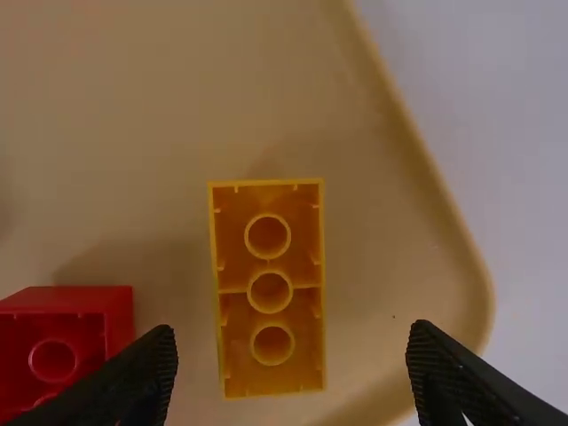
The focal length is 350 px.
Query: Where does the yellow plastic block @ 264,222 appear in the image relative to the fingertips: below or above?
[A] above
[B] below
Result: A
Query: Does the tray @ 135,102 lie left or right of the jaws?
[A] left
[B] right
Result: A
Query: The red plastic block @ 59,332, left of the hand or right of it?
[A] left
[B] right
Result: A
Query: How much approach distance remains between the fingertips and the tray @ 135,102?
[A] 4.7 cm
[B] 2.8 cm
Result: A
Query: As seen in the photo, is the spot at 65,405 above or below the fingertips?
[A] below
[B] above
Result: A
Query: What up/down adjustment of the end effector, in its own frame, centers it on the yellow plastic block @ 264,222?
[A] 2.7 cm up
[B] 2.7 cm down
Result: A
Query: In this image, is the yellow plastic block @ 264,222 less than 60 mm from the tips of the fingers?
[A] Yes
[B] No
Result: A
